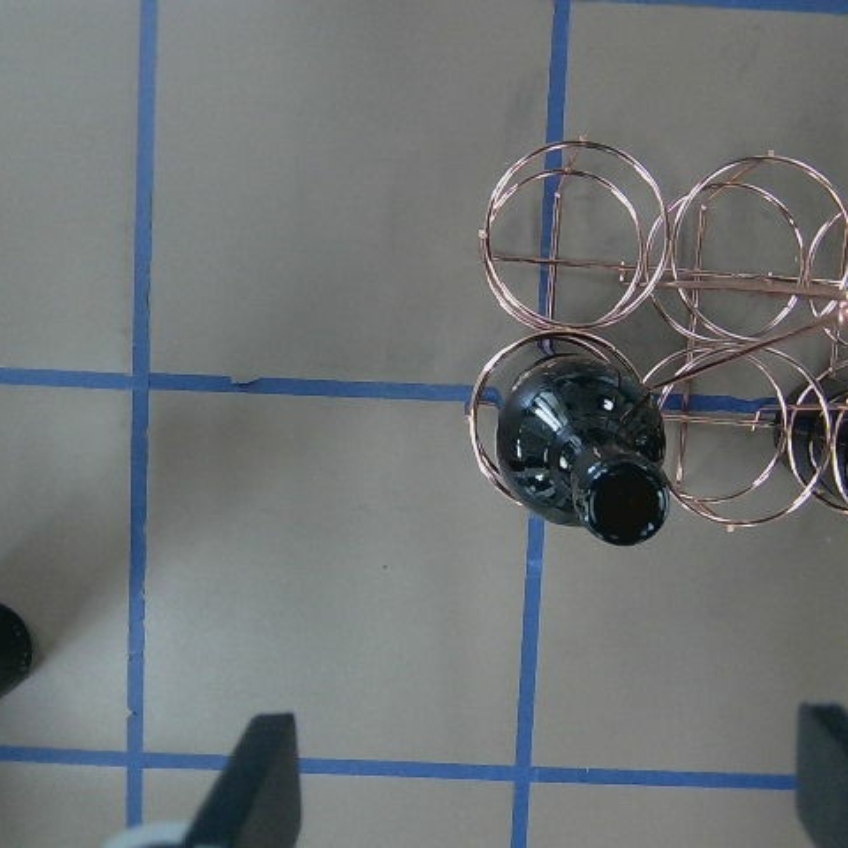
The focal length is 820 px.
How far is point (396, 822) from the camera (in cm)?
52.1
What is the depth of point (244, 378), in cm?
49.8
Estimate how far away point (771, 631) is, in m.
0.51
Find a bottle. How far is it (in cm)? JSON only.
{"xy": [580, 433], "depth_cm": 32.0}
